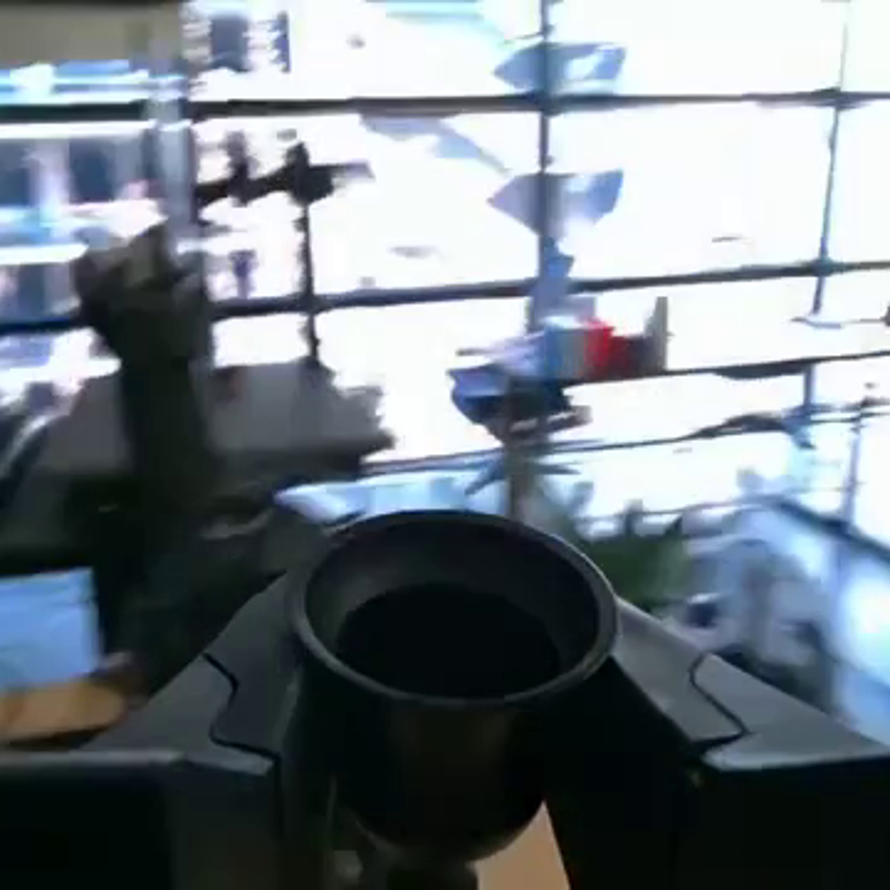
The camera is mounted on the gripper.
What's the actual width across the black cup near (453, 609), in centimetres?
2.7
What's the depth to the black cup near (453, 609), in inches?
3.9
